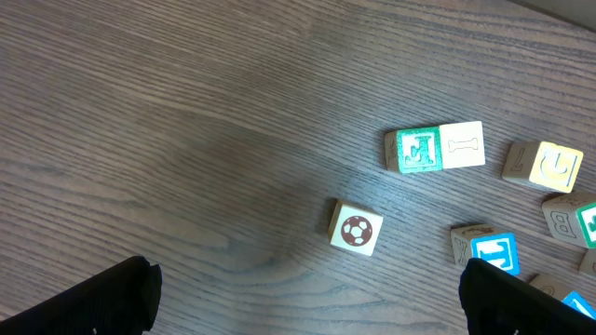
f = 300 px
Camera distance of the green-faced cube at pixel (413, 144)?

209mm.

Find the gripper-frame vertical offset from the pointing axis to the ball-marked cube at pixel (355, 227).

57mm down.

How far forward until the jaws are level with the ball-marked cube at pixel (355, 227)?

101mm.

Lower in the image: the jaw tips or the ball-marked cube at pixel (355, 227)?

The jaw tips.

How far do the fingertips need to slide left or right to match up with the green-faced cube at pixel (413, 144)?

80mm right.

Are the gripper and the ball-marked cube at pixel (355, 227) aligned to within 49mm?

No.

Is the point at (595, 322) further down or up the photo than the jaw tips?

Down.

